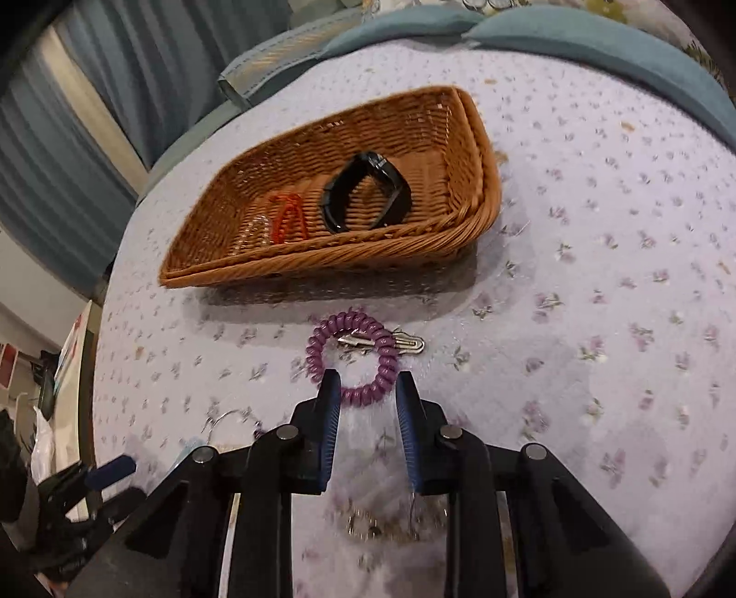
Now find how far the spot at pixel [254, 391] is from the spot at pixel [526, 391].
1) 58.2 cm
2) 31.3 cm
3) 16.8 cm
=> 3
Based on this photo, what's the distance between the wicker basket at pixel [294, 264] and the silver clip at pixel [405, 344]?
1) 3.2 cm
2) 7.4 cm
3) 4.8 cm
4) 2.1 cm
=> 2
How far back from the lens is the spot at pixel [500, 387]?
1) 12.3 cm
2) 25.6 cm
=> 1
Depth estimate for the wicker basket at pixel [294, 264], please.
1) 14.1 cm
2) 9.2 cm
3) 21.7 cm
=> 1
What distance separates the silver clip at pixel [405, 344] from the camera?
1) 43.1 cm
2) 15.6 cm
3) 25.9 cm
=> 2
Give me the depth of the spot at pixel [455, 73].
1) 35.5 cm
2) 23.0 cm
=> 1
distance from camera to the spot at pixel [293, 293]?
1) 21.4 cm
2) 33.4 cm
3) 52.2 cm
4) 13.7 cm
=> 1
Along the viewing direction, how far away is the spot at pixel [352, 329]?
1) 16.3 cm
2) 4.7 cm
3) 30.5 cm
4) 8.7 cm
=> 1
